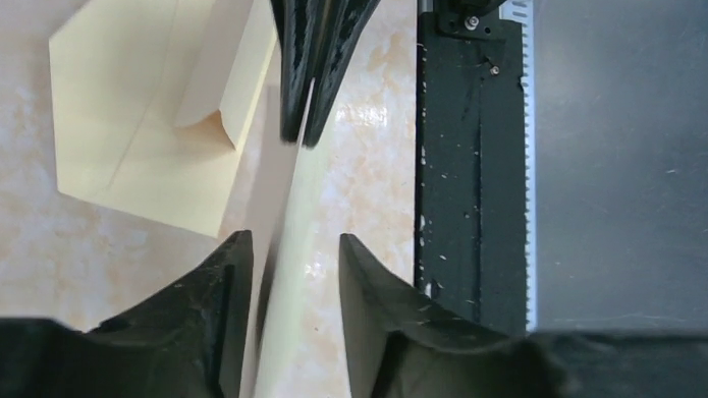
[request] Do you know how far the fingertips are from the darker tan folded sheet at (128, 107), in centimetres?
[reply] About 26.2 cm.
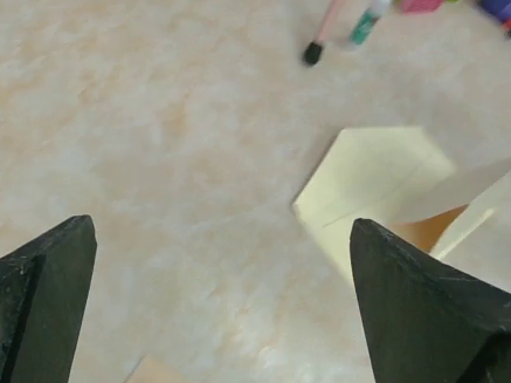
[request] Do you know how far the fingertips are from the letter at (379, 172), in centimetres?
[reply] About 43.7 cm.
